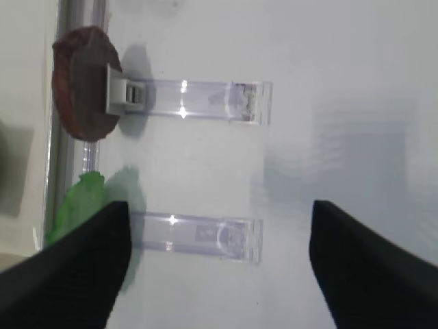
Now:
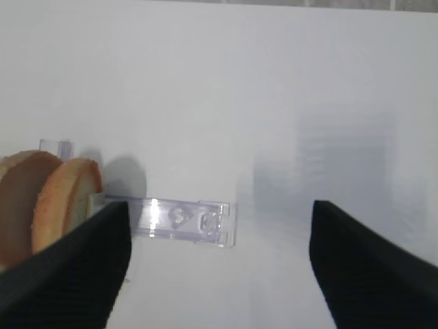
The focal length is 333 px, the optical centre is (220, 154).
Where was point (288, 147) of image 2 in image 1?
out of view
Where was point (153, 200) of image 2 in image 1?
out of view
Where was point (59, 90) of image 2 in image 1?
out of view
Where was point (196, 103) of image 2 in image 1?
out of view
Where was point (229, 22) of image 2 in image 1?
out of view
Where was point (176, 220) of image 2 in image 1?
out of view
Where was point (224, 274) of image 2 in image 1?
out of view
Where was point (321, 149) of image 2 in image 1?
out of view
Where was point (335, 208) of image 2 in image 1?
on the gripper
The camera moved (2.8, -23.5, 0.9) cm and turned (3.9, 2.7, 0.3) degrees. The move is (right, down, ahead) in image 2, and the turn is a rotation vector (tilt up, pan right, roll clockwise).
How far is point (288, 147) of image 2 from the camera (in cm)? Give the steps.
Match in image 1: out of view, so can't triangulate
Depth: about 31.0 cm
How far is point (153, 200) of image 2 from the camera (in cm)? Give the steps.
Match in image 1: out of view, so can't triangulate
Depth: about 31.5 cm
